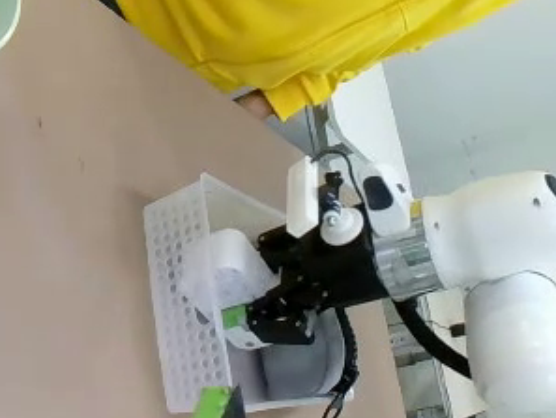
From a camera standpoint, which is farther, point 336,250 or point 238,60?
point 238,60

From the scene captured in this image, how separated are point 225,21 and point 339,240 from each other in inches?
13.95

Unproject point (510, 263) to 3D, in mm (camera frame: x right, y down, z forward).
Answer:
(190, 45, 530)

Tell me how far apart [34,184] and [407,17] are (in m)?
0.496

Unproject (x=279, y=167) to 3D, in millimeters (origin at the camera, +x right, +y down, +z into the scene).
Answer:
(2, -59, 975)

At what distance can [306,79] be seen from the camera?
2.962ft

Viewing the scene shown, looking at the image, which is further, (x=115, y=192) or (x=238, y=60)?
(x=238, y=60)

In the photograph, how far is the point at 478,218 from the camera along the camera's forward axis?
0.535m

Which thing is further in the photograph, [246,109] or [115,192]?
[246,109]

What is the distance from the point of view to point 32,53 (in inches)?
21.61

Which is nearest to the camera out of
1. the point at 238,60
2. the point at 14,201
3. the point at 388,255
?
the point at 14,201

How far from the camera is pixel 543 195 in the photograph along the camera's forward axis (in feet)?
1.690

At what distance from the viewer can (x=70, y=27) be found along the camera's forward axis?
607mm

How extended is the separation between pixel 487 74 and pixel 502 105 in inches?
13.47

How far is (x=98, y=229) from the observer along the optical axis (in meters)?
0.571

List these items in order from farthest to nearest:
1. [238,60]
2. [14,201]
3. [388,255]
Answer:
[238,60], [388,255], [14,201]

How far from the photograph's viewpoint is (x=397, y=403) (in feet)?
3.770

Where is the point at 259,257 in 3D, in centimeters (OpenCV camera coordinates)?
(-1.8, 4.4, 61.7)

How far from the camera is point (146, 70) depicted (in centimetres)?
71.7

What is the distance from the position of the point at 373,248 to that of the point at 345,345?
0.184 m

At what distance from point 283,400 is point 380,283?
0.690 feet

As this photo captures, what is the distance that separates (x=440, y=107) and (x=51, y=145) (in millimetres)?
3347

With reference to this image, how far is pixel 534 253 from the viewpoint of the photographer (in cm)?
52.2
